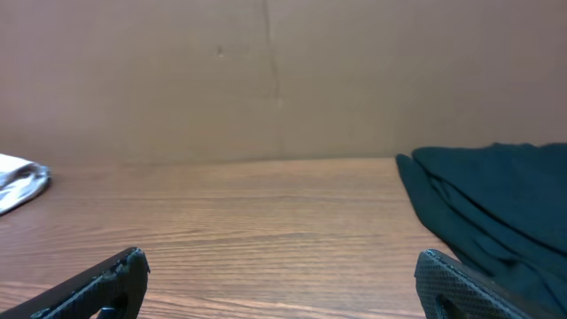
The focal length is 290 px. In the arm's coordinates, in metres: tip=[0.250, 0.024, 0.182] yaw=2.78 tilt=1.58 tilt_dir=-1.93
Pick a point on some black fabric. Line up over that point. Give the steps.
Black fabric: pixel (487, 191)
Going straight down, the gripper lands: below the picture
Error right in the picture ≈ 0.283 m
Error up in the picture ≈ 0.288 m
Picture right, in the arm's axes = (cos(yaw), sin(yaw)) = (cos(2.78), sin(2.78)) = (-0.935, 0.354)
Picture up, in the arm's axes = (-sin(yaw), cos(yaw)) = (-0.354, -0.935)
Move = error right * picture right + error up * picture up = 0.283 * (-0.935, 0.354) + 0.288 * (-0.354, -0.935) = (-0.367, -0.169) m
Goal = tip + move = (0.250, 0.024) + (-0.367, -0.169) = (-0.117, -0.145) m
Length of the move = sqrt((-0.367)^2 + (-0.169)^2) = 0.404 m
Lined up before the move (within 0.02 m)? 0.404 >= 0.02, so no
